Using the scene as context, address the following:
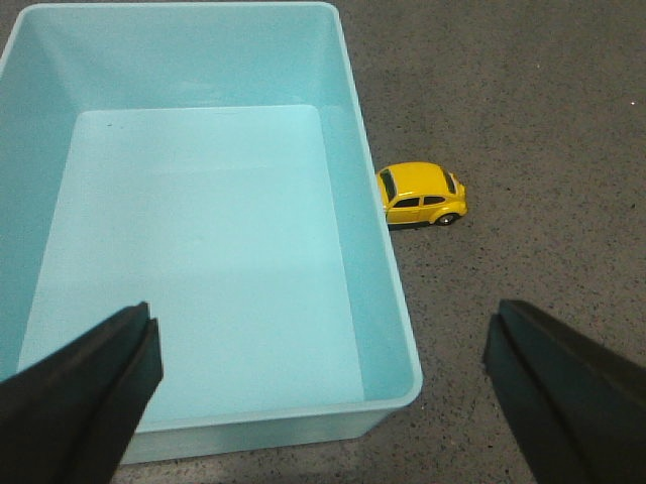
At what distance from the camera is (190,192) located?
403mm

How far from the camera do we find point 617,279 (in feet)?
1.26

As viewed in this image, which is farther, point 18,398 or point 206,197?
point 206,197

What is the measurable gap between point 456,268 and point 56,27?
35.3 cm

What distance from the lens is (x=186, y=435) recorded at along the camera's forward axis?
0.740 feet

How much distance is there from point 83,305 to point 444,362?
0.25m

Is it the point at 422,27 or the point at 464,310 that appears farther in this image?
the point at 422,27

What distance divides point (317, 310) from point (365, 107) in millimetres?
221

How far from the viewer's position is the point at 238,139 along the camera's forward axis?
1.441 feet

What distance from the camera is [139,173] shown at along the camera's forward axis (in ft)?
1.34

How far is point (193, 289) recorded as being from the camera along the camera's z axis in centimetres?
35.3

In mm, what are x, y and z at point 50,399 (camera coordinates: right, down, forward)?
(-38, 25, 69)

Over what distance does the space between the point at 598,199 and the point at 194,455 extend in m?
0.37

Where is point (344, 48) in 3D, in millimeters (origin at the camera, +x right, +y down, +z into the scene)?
(15, -123, 358)

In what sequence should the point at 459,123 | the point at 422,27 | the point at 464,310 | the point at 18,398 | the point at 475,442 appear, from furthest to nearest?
the point at 422,27
the point at 459,123
the point at 464,310
the point at 475,442
the point at 18,398

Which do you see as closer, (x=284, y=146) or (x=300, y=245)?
(x=300, y=245)

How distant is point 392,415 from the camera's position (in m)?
0.31

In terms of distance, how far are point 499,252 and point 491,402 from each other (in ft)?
0.39

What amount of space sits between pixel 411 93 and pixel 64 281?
1.151ft

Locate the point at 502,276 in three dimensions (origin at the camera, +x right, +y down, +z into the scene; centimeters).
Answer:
(13.6, 4.4, 37.9)

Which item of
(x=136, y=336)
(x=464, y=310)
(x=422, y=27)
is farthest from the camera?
(x=422, y=27)

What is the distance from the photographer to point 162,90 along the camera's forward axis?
0.44 m

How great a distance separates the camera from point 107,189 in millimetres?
399
